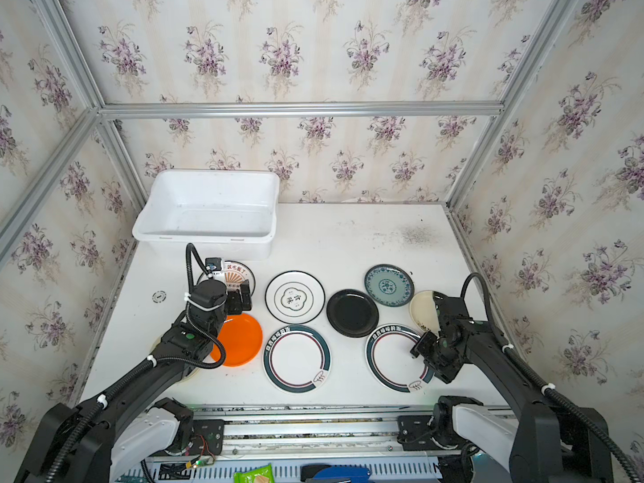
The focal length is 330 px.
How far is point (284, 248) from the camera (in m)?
1.115
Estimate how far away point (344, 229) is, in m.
1.172
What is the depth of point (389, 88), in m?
0.986
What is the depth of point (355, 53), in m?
0.914
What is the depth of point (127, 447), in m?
0.501
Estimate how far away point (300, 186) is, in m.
1.248
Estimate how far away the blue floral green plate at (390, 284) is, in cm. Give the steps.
Actual size: about 15.3 cm
Edge pixels: (367, 271), (412, 298)
Apparent size = sqrt((412 - 367)^2 + (298 - 271)^2) = 52 px
Depth = focal length * actual size / apparent size = 330 * 15.3 / 52 = 97.1 cm
